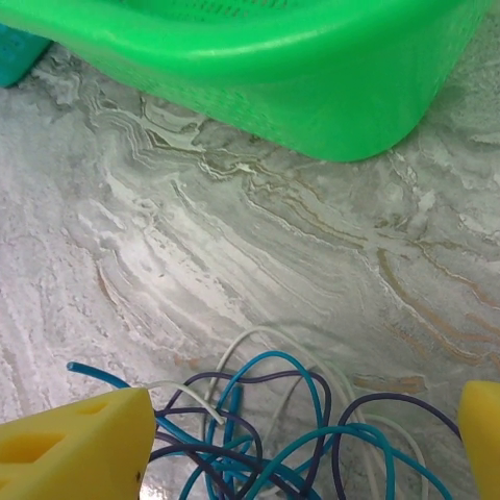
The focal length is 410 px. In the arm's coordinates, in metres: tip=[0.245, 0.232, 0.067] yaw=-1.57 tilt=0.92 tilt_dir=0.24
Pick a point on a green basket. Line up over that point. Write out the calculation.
Green basket: at (335, 103)
Spot straight below the gripper: (349, 415)
Error right in the image: about 0.012 m (measured parallel to the ground, though from here the point appears left of the landing spot)
Error up in the image: about 0.081 m
Image right, in the arm's axes = (cos(yaw), sin(yaw)) = (cos(-1.57), sin(-1.57)) = (0.001, -1.000)
Image up, in the arm's axes = (-sin(yaw), cos(yaw)) = (1.000, 0.001)
Move = error right * image right + error up * image up = 0.012 * (0.001, -1.000) + 0.081 * (1.000, 0.001) = (0.081, -0.012) m
Target = tip + move = (0.245, 0.232) + (0.081, -0.012) = (0.326, 0.220) m
Distance to move = sqrt(0.081^2 + (-0.012)^2) = 0.082 m
Lined up already (within 0.02 m)? 0.082 >= 0.02, so no
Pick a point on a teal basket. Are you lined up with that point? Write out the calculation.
Teal basket: at (2, 52)
Spot straight below the gripper: (349, 415)
Error right in the image: about -0.202 m
Error up in the image: about 0.215 m
Image right, in the arm's axes = (cos(yaw), sin(yaw)) = (cos(-1.57), sin(-1.57)) = (0.001, -1.000)
Image up, in the arm's axes = (-sin(yaw), cos(yaw)) = (1.000, 0.001)
Move = error right * image right + error up * image up = -0.202 * (0.001, -1.000) + 0.215 * (1.000, 0.001) = (0.215, 0.202) m
Target = tip + move = (0.245, 0.232) + (0.215, 0.202) = (0.460, 0.434) m
Distance to move = sqrt(0.215^2 + 0.202^2) = 0.295 m
Lined up (within 0.02 m)? 0.295 >= 0.02, so no
